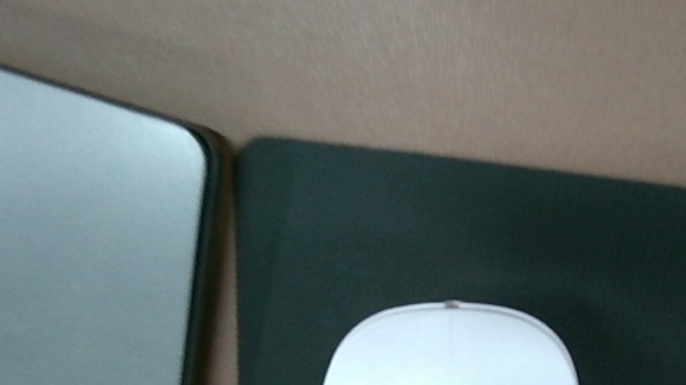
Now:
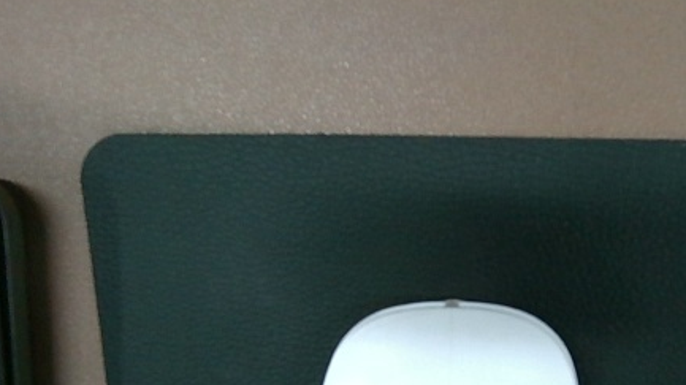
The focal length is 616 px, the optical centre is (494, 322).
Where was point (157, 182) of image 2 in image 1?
[328, 158]
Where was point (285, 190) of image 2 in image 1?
[423, 183]
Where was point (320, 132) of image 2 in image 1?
[458, 144]
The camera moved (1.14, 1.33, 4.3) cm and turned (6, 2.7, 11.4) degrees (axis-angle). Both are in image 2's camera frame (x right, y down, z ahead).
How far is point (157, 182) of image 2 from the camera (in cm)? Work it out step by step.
In image 1: (328, 158)
Lens distortion: small
Without the rotation = (328, 158) rotated by (-6, -2.7, -11.4) degrees = (277, 262)
Disparity in x = 277 - 157 = 120 px
Pixels from centre = 277 - 494 = -217 px
Depth = (focal length × move right - pixels from centre × move ahead) / disparity = (616 × 1.14 - (-217) × 4.3) / 120 = (702.24 - (-933.1)) / 120 = 1635.34 / 120 = 13.6 cm
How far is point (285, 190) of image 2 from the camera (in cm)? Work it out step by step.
In image 1: (423, 183)
Lens distortion: small
Without the rotation = (423, 183) rotated by (-6, -2.7, -11.4) degrees = (375, 268)
Disparity in x = 375 - 285 = 90 px
Pixels from centre = 375 - 494 = -119 px
Depth = (focal length × move right - pixels from centre × move ahead) / disparity = (616 × 1.14 - (-119) × 4.3) / 90 = (702.24 - (-511.7)) / 90 = 1213.94 / 90 = 13.5 cm
